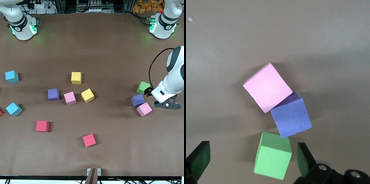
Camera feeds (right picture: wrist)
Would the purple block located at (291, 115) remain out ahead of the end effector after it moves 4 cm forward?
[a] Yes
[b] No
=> a
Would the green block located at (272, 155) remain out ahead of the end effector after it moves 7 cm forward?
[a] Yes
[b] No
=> a
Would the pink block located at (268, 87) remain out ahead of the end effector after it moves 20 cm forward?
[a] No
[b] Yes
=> a
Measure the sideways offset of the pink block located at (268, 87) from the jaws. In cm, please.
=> Right 1.9 cm.
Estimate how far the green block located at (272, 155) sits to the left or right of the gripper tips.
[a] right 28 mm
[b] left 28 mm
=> a
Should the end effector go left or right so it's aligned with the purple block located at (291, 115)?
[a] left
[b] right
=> b
